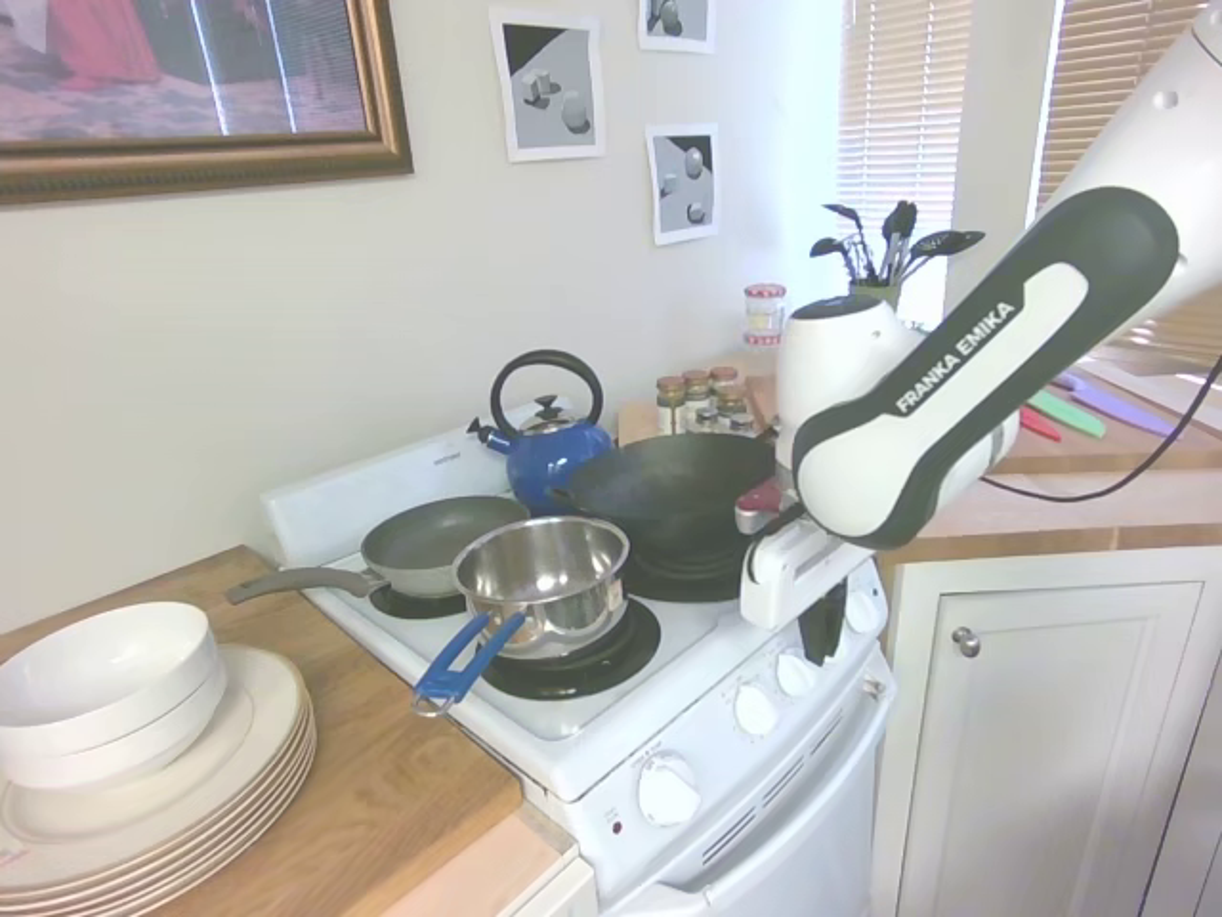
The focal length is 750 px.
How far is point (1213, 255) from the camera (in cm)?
34.2
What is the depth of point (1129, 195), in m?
0.344
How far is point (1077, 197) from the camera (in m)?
0.357
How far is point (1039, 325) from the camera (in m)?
0.373
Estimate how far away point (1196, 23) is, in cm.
33.8
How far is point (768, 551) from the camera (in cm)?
59.9
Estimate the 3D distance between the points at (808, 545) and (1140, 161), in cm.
34.8
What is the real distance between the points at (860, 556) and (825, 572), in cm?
5.4
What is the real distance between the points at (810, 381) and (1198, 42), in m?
0.283
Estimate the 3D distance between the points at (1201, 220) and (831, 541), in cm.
36.2
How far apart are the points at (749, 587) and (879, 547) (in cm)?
15.1
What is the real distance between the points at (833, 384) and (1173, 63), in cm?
26.3
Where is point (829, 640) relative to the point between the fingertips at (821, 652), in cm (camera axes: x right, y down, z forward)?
0.2, -1.6, -2.0
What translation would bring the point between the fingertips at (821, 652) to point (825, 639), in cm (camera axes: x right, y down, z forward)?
-0.4, -1.9, -2.7
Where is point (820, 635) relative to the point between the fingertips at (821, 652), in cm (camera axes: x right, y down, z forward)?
-1.0, -2.4, -2.9
